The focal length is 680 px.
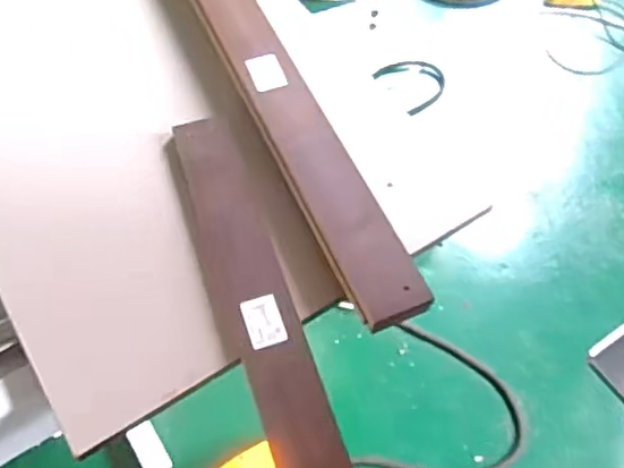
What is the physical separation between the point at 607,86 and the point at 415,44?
59.7cm

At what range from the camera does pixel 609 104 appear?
206.8cm

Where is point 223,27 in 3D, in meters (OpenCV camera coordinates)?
(-0.133, -0.309, 1.010)

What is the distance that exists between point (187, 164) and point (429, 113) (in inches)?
50.37

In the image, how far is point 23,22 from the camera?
108.7 centimetres

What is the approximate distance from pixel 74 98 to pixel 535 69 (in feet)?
5.284

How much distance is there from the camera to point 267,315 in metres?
0.800

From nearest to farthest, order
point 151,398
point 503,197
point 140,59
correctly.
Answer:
point 151,398, point 140,59, point 503,197

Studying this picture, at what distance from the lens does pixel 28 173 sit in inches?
36.45

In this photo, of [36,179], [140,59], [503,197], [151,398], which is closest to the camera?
[151,398]

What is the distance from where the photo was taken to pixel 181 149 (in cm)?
93.4

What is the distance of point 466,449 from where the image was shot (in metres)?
1.536

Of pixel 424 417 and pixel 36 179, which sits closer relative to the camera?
pixel 36 179

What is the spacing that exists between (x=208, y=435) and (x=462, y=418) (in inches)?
22.47

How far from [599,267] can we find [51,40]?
4.596ft

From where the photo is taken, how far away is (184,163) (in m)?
0.925

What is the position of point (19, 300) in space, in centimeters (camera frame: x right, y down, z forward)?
(-36.0, 8.2, 83.0)

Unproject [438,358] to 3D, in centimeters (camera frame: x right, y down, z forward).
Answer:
(29.9, 29.4, 163.8)

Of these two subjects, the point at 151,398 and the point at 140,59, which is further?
the point at 140,59

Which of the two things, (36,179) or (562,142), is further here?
(562,142)

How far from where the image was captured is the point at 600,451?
1.556m

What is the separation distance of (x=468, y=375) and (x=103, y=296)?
1024mm

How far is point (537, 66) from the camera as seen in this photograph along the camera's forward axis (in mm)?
2172
